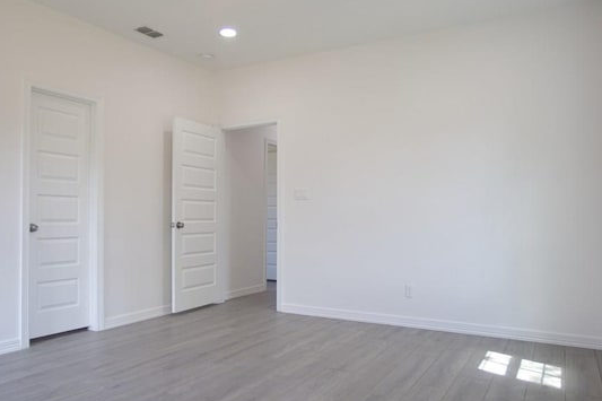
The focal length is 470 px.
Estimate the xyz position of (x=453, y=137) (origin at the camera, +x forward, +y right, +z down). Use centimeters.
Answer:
(437, 139, -58)

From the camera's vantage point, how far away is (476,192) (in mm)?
4253

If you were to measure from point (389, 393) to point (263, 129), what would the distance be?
4.59 m

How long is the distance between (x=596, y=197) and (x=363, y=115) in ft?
7.05

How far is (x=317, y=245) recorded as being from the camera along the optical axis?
505cm

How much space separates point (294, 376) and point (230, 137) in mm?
3650

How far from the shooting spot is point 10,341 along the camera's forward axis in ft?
11.8

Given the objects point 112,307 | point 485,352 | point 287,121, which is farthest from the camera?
point 287,121

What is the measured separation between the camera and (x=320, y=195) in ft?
16.6

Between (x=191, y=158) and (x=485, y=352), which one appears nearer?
(x=485, y=352)

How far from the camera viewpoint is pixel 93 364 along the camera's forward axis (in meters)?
3.34

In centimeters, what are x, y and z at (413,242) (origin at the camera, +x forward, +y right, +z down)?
(453, 107, 40)

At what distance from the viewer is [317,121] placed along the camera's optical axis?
16.7 ft

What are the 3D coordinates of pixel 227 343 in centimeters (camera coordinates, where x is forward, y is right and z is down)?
(388, -61, 118)

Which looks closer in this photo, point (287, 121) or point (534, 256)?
point (534, 256)

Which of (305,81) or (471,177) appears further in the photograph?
(305,81)

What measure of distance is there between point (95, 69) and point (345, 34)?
2.38 metres

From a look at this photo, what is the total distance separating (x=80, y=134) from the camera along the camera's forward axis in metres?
4.29

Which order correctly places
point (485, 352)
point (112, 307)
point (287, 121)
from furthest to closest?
1. point (287, 121)
2. point (112, 307)
3. point (485, 352)

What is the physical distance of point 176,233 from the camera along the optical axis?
16.3ft

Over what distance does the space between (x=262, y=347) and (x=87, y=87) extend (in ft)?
9.18

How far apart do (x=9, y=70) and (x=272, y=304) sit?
3.55 meters

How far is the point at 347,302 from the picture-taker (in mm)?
4857
